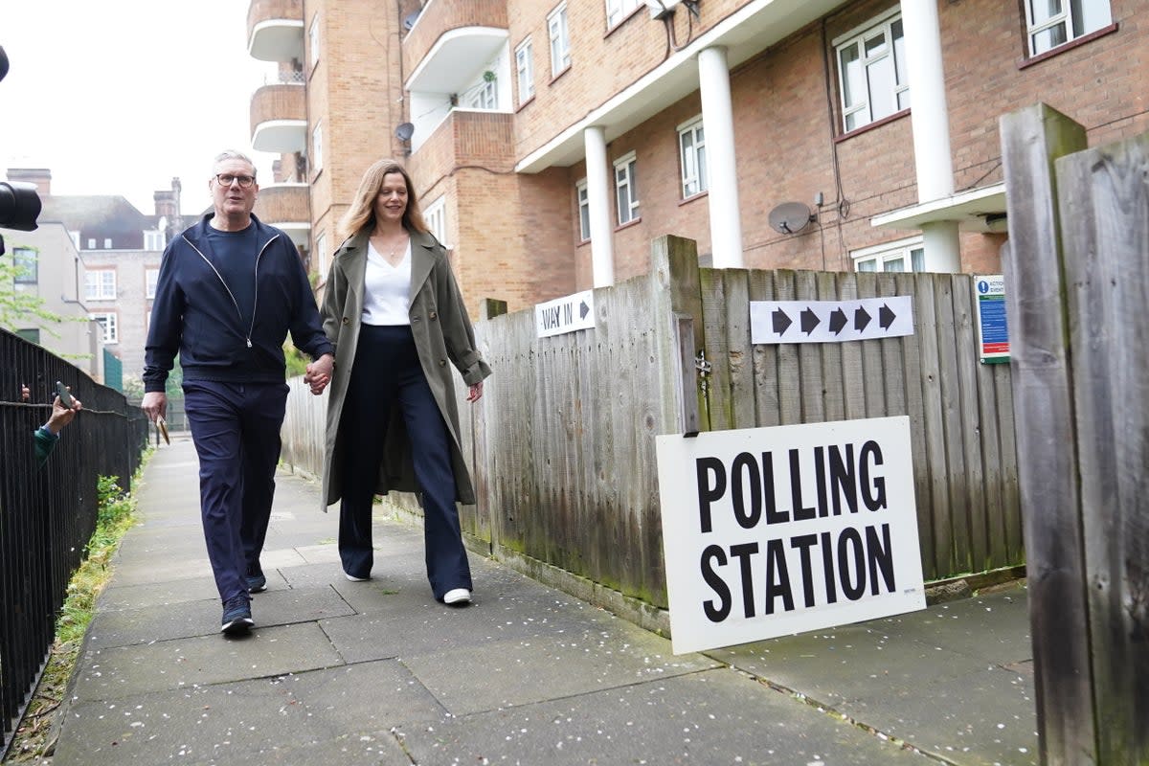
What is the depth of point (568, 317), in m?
4.98
